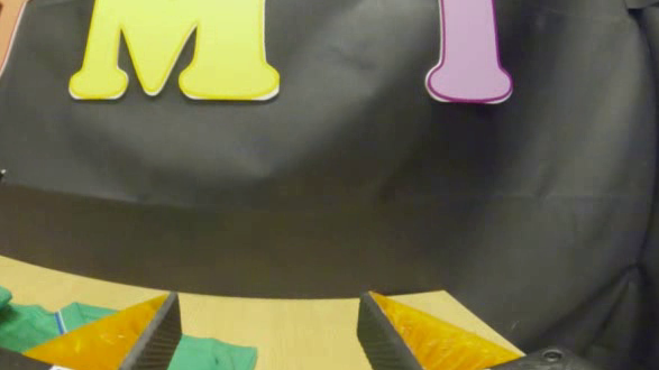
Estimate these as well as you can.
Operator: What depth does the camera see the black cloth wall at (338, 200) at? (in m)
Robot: 0.517m or so.
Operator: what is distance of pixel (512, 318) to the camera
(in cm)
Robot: It's 56.8cm away.
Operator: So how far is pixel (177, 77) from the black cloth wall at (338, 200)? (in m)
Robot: Straight line: 0.310m.
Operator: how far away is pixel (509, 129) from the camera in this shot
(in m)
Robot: Close to 0.521m.
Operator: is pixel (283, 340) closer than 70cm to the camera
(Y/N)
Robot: Y
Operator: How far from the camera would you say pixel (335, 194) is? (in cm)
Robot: Roughly 51.4cm.
